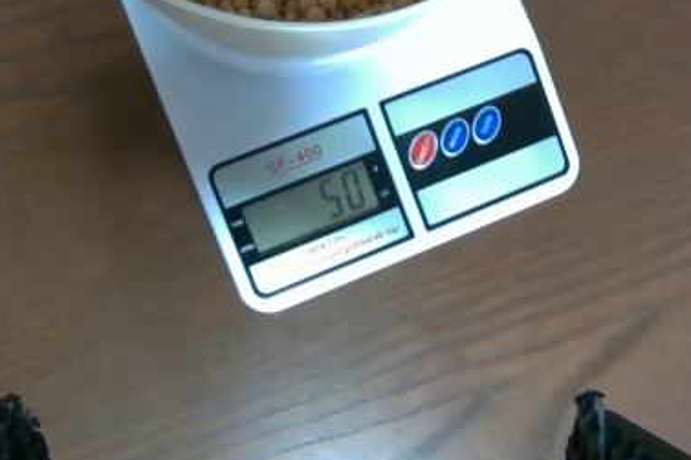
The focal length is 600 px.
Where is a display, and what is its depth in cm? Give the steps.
Position in the image: (314, 206)
Edge pixels: (251, 230), (371, 184)
Size in pixels = √((371 - 251)² + (230 - 184)²) = 129 px
Physical size ≈ 5.1 cm
Depth = focal length · physical size / size in pixels = 600 · 5.1 / 129 = 23.7 cm
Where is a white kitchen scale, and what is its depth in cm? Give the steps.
Position in the image: (363, 154)
Edge pixels: (183, 152), (526, 16)
Size in pixels = √((526 - 183)² + (152 - 16)²) = 369 px
Physical size ≈ 15.2 cm
Depth = focal length · physical size / size in pixels = 600 · 15.2 / 369 = 24.7 cm
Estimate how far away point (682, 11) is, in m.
0.277
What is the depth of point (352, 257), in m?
0.240
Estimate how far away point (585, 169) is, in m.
0.268
